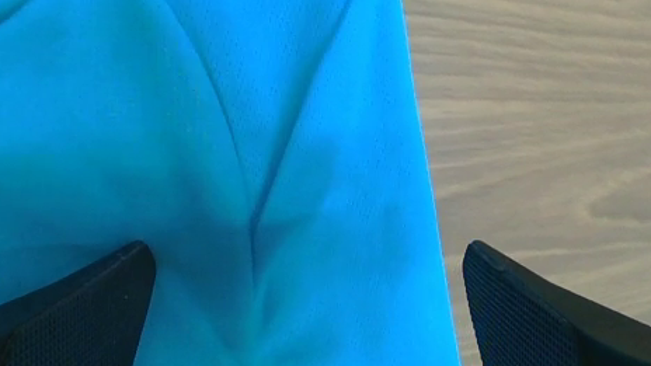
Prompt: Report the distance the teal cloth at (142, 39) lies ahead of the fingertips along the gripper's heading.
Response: Looks like 1.4 inches.

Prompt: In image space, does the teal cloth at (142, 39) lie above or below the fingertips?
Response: The teal cloth at (142, 39) appears above the fingertips in the image.

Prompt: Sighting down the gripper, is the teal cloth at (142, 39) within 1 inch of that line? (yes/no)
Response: No.

